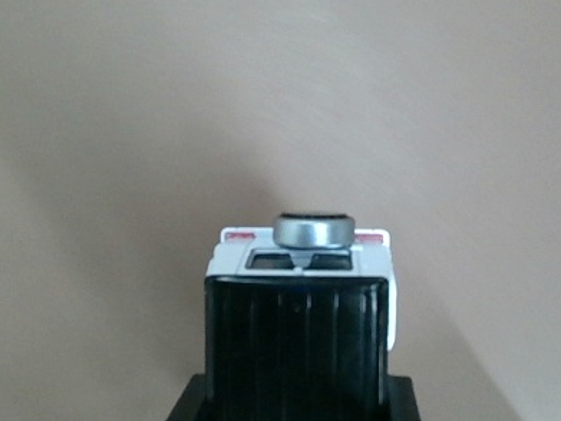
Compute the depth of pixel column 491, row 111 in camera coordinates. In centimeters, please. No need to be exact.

Approximately 30 centimeters.

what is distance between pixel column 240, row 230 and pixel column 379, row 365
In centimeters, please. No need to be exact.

Approximately 6 centimeters.

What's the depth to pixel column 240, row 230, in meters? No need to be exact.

Approximately 0.17 meters.

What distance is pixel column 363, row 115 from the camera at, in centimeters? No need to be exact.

Approximately 30 centimeters.

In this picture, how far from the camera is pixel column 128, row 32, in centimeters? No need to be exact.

Approximately 29 centimeters.

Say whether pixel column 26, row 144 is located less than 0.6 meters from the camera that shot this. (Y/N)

Y.

